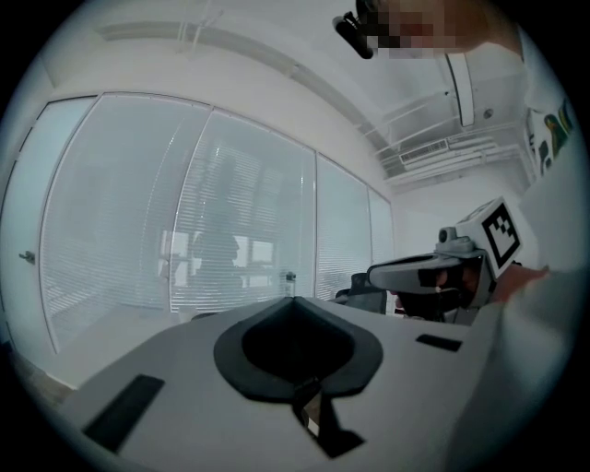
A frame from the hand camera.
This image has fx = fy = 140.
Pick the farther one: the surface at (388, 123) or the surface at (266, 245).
the surface at (388, 123)
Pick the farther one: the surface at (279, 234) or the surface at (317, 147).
the surface at (317, 147)
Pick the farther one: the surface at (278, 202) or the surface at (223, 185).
the surface at (278, 202)
